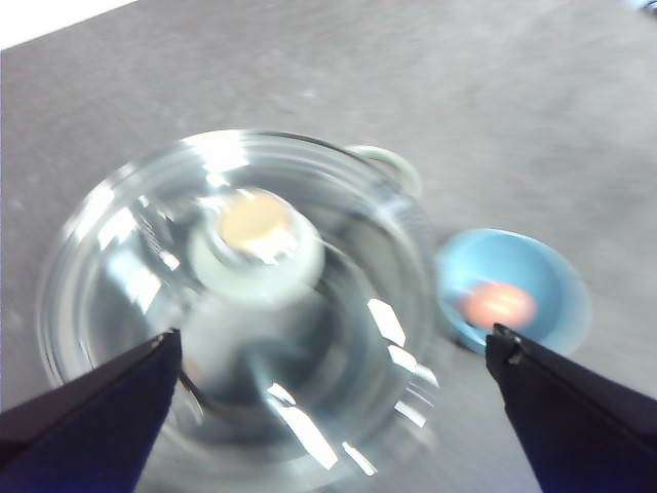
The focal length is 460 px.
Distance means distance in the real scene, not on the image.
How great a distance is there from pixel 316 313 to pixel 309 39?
428 millimetres

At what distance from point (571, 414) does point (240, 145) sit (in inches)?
12.02

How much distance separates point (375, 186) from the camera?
0.35 meters

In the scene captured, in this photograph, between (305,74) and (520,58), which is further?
(520,58)

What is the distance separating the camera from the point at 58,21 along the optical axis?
60.5cm

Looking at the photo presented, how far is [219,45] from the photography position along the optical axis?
0.61 m

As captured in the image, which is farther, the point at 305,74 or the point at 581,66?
the point at 581,66

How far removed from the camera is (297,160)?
0.35 meters

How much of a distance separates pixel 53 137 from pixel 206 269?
0.37m

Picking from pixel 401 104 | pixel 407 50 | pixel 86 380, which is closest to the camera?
pixel 86 380

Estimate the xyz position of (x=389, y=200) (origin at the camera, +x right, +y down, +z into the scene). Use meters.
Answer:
(0.040, -0.035, 0.346)

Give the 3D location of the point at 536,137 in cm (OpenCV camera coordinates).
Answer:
(24.4, -13.4, 57.1)

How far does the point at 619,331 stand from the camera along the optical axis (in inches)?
17.52

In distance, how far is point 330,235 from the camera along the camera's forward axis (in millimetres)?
381

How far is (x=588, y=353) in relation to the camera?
432mm

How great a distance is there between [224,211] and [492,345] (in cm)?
16.9

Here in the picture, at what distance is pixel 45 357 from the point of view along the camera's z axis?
25.5 cm

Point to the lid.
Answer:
(246, 307)
